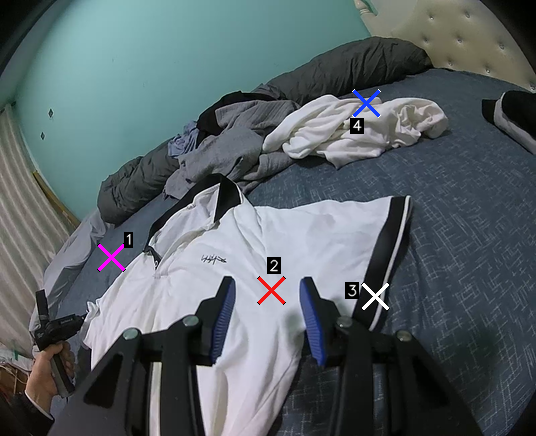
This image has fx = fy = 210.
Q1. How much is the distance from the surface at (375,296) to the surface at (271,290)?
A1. About 3.7 in.

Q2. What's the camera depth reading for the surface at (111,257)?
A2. About 24.2 in.

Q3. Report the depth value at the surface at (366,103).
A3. About 11.0 in.

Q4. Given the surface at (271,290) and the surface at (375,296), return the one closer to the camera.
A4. The surface at (375,296).

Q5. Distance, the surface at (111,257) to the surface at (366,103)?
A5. About 35.2 in.

